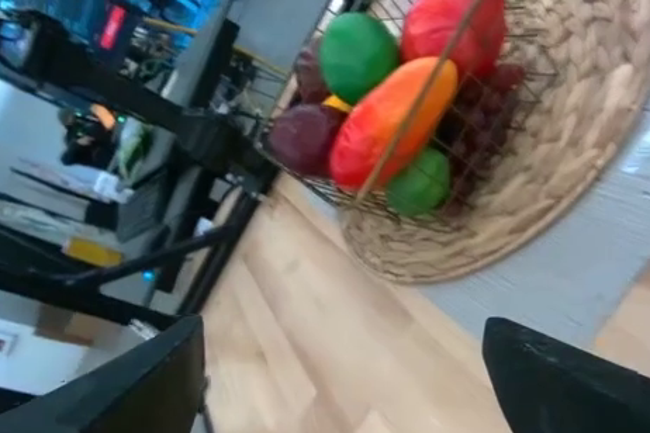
Should the gripper move to the right or to the left in order to line up with the produce at (x=376, y=117)? Format: JSON
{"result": "right"}

i'm wondering: would 400 millimetres forward take the fingertips past the green fruit at (x=419, y=184)? Format: JSON
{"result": true}

How should the gripper move sideways to get away from the green fruit at (x=419, y=184): to the left or to the right? Format: JSON
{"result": "left"}

With respect to the picture, does the produce at (x=376, y=117) head down or up to reach the green fruit at (x=419, y=184)? Format: JSON
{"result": "down"}

